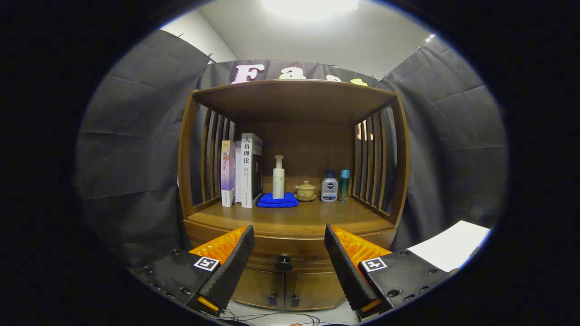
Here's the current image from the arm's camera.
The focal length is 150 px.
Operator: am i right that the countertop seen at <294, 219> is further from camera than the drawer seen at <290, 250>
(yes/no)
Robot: yes
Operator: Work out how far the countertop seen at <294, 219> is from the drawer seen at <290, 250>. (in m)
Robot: 0.104 m
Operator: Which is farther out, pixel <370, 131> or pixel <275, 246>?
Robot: pixel <370, 131>
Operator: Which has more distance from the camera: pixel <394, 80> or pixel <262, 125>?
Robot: pixel <394, 80>
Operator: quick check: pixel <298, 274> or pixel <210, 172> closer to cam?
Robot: pixel <298, 274>
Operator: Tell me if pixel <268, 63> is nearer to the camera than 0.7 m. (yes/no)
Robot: no
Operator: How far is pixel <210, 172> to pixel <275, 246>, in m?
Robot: 0.328 m
